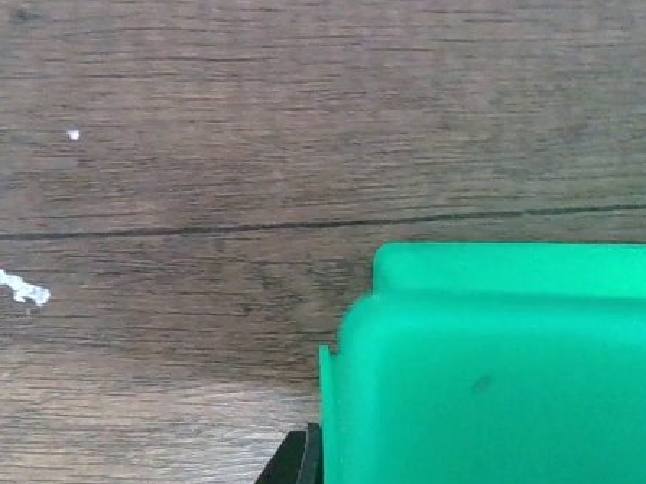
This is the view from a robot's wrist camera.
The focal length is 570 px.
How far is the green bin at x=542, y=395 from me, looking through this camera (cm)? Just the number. 4.9
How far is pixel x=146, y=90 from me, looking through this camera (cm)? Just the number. 9.9
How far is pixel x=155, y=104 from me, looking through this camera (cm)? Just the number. 9.9
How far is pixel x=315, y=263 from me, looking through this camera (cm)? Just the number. 10.5
